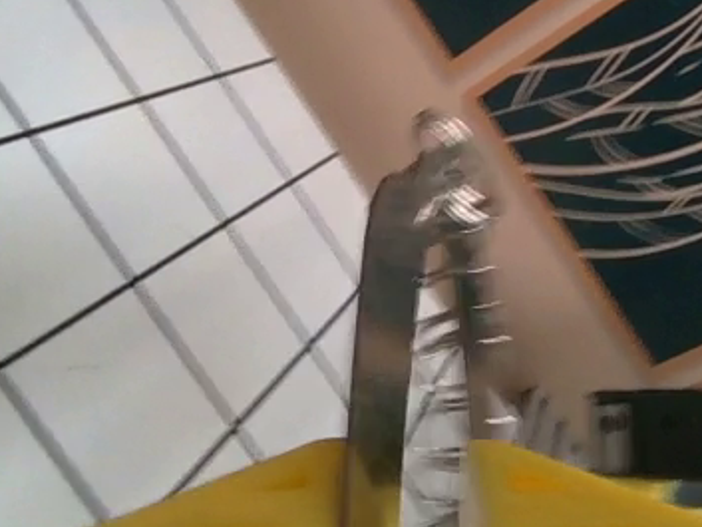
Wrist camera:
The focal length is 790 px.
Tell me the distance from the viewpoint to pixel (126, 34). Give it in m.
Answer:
0.54m.
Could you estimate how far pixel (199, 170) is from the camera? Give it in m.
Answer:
About 0.54m from the camera.
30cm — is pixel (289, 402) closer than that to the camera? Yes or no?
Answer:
no
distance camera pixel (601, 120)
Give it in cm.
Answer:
68cm or so.
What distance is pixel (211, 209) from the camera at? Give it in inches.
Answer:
21in.
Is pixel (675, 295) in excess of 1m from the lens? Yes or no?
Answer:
no
